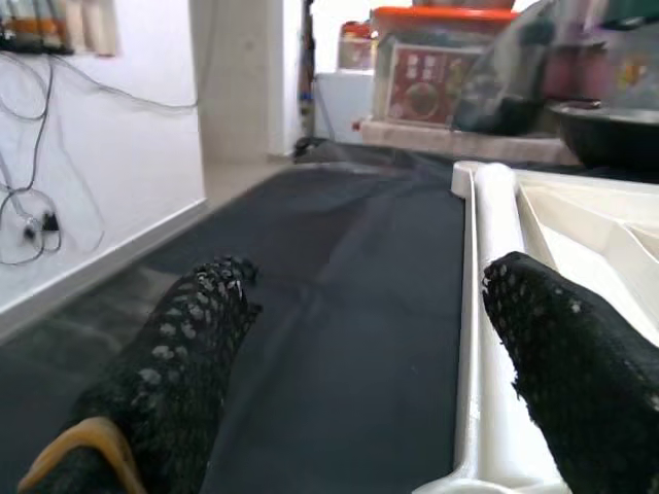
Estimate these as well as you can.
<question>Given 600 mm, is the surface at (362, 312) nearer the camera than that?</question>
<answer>yes</answer>
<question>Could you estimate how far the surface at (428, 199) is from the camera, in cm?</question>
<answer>Roughly 50.8 cm from the viewpoint.</answer>
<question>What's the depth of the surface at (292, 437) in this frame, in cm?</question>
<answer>18.4 cm from the camera.</answer>
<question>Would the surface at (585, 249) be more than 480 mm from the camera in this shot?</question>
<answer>no</answer>
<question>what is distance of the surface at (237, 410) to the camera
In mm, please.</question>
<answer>The depth is 196 mm.</answer>
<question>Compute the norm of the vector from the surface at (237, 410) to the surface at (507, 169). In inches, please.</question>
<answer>15.7 in</answer>
